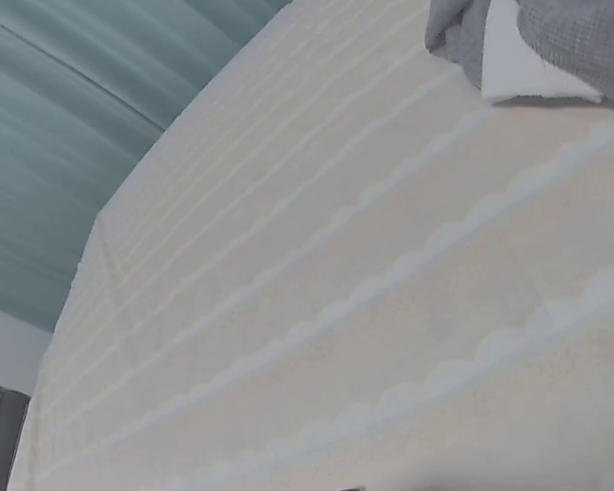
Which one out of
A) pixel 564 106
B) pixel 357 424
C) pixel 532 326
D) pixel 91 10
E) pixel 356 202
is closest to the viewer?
pixel 532 326

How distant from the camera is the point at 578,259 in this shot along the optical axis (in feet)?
0.56

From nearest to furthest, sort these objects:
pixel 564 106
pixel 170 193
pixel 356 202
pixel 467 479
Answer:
pixel 467 479 < pixel 564 106 < pixel 356 202 < pixel 170 193

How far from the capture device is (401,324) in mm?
217

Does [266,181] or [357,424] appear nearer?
[357,424]

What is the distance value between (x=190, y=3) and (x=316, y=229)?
3.979 ft

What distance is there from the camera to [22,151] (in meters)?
1.39

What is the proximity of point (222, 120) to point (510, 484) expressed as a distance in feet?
2.43

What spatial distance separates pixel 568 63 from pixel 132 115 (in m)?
1.48

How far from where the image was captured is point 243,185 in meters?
0.48

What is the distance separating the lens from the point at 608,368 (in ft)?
0.44

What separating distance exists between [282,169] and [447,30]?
211 millimetres

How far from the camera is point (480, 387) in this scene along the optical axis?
0.546 feet

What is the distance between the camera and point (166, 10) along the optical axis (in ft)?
3.84

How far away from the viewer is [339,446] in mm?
194

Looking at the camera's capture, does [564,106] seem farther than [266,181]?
No

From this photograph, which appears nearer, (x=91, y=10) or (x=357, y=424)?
(x=357, y=424)

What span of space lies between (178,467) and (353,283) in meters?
0.21

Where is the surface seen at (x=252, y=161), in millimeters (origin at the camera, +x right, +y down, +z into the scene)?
(-68, -109, 504)

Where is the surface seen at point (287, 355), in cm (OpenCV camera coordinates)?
(-1.3, 7.6, 26.4)

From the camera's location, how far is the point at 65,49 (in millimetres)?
1179

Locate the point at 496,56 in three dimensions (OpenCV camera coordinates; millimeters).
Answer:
(123, -128, 241)

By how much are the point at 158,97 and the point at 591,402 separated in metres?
1.51
